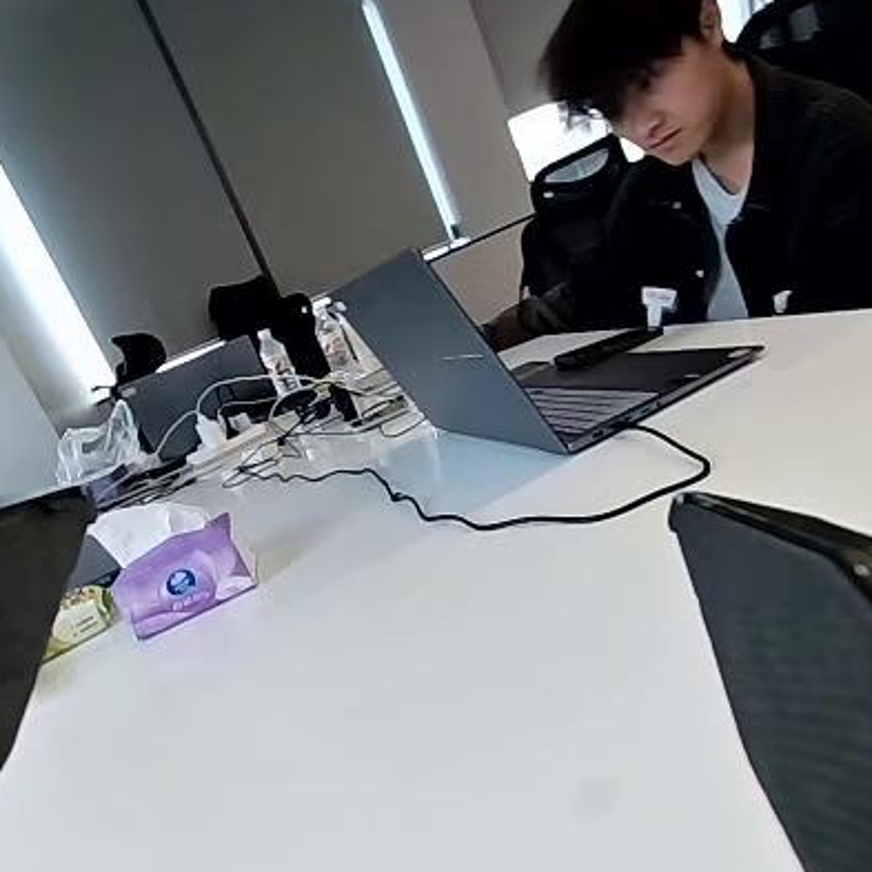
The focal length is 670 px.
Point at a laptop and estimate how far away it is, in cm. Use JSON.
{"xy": [404, 309], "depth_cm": 74.6}
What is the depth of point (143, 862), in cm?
36.9
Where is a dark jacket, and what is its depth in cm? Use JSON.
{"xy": [828, 231], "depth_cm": 90.9}
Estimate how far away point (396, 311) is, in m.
0.771
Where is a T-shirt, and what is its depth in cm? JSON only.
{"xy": [724, 307], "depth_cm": 104.9}
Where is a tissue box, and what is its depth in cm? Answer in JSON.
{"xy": [198, 569], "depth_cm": 66.0}
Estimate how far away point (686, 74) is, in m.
0.917
